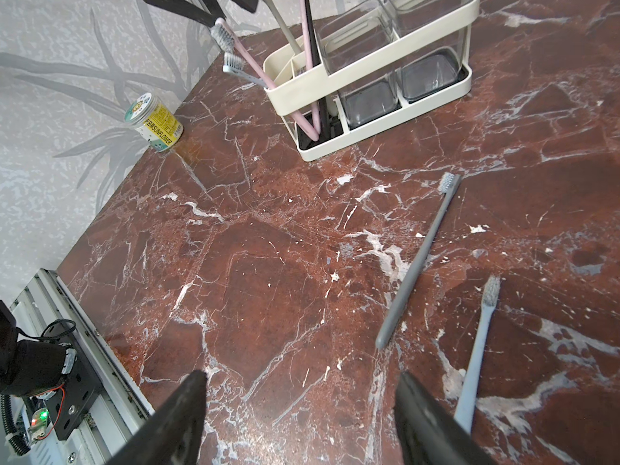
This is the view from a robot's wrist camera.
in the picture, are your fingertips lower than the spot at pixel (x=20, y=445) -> no
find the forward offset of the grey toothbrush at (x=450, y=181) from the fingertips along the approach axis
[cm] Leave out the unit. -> 20.8
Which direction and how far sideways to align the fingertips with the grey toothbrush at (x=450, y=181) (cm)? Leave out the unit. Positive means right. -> +15.7
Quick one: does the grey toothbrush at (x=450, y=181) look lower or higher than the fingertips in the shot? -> higher
